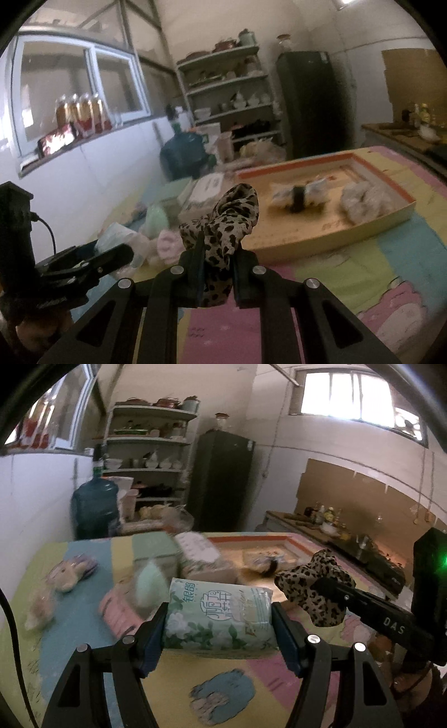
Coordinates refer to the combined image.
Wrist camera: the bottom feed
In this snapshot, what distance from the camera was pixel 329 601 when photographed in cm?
14.5

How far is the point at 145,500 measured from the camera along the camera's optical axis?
1685 millimetres

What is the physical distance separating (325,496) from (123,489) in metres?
1.753

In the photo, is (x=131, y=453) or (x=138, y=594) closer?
(x=138, y=594)

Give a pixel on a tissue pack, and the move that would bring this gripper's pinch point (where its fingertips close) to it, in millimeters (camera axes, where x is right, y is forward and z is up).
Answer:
[218, 616], offset (-2, -32, 1)

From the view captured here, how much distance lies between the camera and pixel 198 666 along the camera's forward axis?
0.163m

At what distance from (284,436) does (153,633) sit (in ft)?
7.477

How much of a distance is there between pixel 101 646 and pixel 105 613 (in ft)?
0.143

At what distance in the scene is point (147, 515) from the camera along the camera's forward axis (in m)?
1.225

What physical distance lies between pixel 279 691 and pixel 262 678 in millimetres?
28

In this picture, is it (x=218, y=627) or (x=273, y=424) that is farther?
(x=273, y=424)

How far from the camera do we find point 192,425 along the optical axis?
5.411 feet

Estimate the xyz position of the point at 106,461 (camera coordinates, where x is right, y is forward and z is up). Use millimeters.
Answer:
(-1183, 1243, 999)

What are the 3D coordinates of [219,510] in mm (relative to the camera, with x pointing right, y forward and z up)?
(-38, 2040, 596)

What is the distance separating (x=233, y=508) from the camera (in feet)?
6.968

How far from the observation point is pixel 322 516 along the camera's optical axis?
4.448 feet

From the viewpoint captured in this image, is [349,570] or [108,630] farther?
[349,570]

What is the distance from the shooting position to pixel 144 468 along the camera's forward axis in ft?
5.142
